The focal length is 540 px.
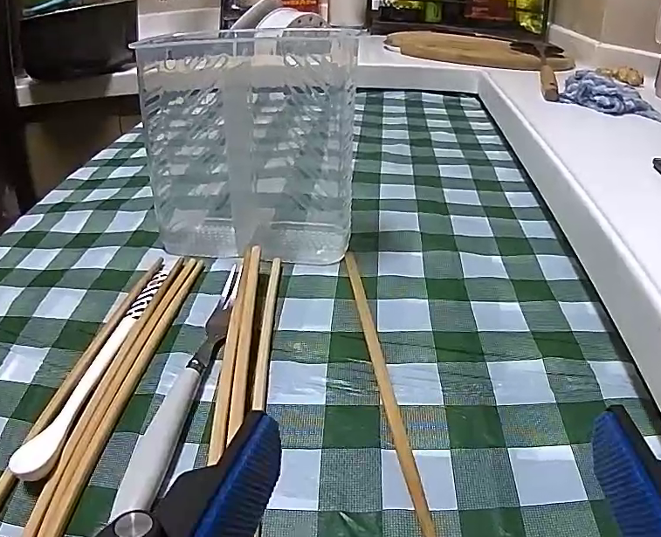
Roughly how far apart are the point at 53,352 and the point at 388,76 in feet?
2.076

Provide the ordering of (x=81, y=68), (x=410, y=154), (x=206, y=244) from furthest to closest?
(x=81, y=68)
(x=410, y=154)
(x=206, y=244)

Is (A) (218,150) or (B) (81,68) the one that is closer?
(A) (218,150)

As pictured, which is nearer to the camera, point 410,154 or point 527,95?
point 410,154

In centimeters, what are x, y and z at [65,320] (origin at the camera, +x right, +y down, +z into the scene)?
(-17.4, 3.2, 31.7)

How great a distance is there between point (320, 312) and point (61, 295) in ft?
0.603

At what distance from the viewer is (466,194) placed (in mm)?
466

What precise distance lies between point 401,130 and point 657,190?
1.137ft

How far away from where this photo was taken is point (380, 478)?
21.4cm

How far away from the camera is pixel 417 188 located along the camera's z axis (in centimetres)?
47.6

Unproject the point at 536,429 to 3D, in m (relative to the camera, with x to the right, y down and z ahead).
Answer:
(0.095, 0.076, 0.231)

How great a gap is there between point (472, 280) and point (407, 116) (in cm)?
40.1

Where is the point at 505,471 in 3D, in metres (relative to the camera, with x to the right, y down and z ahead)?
(0.073, 0.089, 0.212)

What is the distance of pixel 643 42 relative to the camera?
0.762 m

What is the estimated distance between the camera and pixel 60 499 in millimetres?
197

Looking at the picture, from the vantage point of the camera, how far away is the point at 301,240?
14.38 inches

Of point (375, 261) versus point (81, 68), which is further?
point (81, 68)

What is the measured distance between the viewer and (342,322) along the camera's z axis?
1.013ft

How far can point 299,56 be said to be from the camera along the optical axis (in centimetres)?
30.0

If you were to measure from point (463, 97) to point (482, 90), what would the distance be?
0.228 feet

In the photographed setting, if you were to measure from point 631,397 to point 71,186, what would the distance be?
1.761 feet

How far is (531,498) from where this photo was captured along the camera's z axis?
198 millimetres

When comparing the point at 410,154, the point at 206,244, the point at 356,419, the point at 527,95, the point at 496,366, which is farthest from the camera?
the point at 527,95
